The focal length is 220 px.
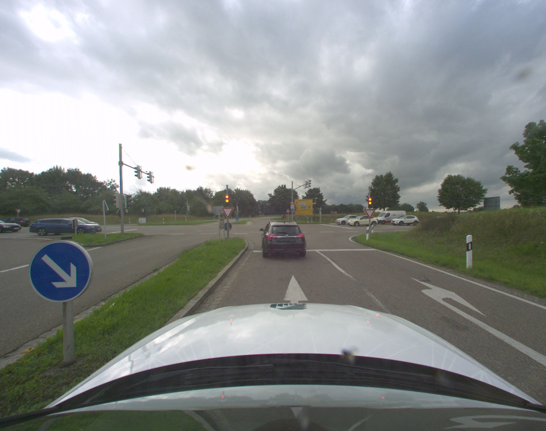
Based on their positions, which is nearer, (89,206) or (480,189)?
(480,189)

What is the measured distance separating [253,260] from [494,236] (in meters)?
10.1

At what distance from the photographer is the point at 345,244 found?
13.1 m

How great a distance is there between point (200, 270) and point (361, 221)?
100 ft

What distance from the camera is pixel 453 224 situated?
11848 millimetres

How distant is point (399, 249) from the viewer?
9927 millimetres

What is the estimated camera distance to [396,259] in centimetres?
807

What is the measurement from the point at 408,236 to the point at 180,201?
75.0m

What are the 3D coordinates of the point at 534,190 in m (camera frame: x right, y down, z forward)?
(16.72, -1.56, 13.16)

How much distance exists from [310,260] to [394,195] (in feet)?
156

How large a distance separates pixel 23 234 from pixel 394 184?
5752 centimetres

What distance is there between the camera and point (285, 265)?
811 cm

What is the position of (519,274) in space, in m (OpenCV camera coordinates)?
(6.58, 1.54, 5.49)

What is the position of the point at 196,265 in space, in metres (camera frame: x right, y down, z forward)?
(-2.21, 1.44, 6.55)

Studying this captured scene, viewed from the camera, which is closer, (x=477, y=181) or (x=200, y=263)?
(x=200, y=263)

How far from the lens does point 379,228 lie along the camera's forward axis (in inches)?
1109

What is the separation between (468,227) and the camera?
10.8 m

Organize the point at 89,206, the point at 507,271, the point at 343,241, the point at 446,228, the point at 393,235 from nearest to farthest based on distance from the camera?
the point at 507,271 → the point at 446,228 → the point at 343,241 → the point at 393,235 → the point at 89,206

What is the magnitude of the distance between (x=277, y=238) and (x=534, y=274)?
24.8ft

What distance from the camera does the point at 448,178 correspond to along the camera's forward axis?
51811 millimetres

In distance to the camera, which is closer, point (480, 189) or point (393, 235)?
point (393, 235)

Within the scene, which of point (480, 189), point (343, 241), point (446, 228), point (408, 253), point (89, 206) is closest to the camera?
point (408, 253)

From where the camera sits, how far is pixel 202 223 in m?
40.6
